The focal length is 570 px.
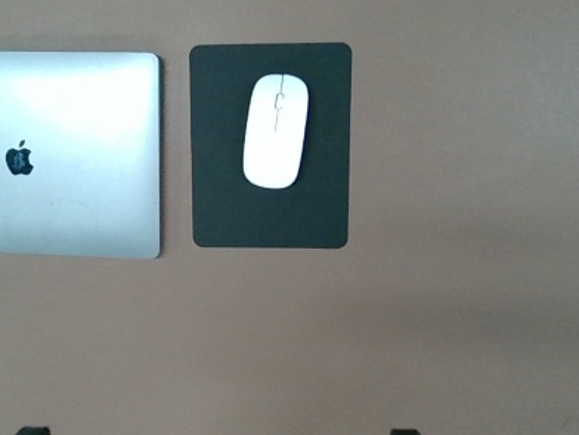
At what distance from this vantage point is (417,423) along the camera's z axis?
24.93 inches

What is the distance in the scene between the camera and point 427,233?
1.988ft

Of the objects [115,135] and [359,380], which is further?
[359,380]

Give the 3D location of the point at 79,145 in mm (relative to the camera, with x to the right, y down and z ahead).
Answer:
(-221, -75, 591)

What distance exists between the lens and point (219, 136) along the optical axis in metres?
0.59

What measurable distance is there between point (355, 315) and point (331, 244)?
0.08m

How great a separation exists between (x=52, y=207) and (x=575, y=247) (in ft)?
1.81

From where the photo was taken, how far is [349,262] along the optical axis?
0.61m

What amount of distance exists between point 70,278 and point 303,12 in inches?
14.69

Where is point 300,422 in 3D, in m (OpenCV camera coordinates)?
(0.012, 0.230, 0.634)

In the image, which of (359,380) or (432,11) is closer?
(432,11)

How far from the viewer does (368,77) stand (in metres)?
0.59

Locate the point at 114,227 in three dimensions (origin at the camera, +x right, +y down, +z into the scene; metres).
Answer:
(-0.188, 0.011, 0.603)

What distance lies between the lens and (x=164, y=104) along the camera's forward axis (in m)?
0.59

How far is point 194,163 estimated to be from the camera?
59.7 centimetres

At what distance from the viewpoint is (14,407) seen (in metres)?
0.64

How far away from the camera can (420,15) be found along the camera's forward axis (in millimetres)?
578

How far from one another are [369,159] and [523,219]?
0.560 ft

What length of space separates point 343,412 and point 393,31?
1.329 feet

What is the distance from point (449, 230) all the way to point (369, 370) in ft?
0.57

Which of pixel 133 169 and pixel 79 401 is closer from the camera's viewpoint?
pixel 133 169
